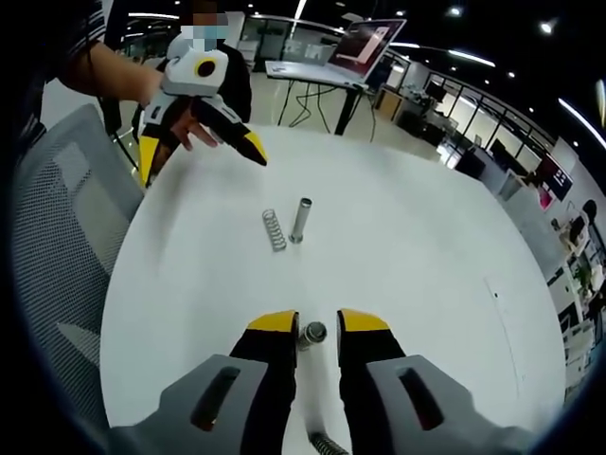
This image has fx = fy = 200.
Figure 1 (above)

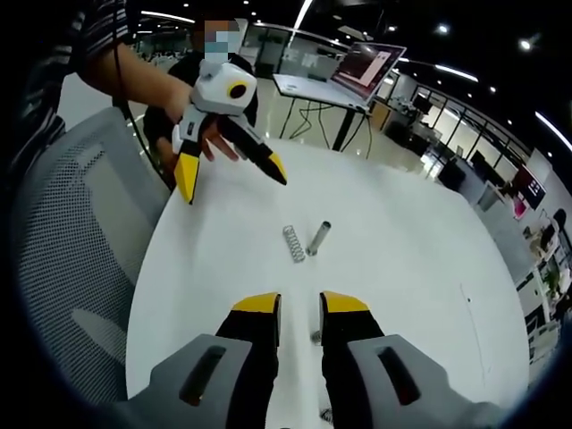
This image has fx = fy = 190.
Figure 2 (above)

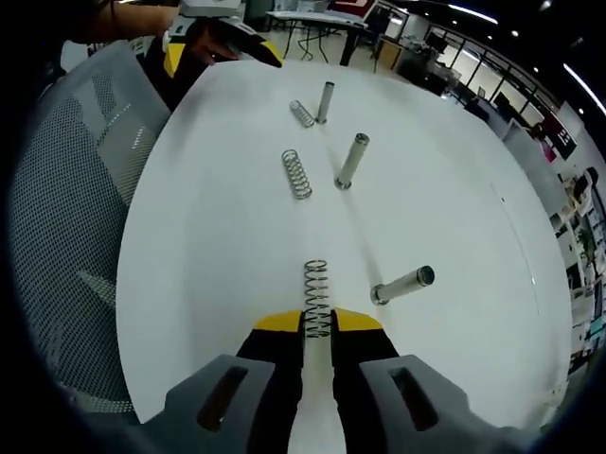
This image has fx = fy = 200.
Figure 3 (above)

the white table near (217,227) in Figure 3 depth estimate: 14.8cm
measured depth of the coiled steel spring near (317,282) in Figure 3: 14.0cm
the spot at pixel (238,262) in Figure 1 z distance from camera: 19.7cm
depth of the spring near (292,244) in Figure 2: 25.5cm
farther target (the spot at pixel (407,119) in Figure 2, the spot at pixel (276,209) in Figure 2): The spot at pixel (407,119) in Figure 2
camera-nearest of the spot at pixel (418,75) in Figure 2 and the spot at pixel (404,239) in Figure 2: The spot at pixel (404,239) in Figure 2
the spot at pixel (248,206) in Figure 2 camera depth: 29.0cm
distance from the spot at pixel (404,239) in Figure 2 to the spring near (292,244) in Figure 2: 23.7cm
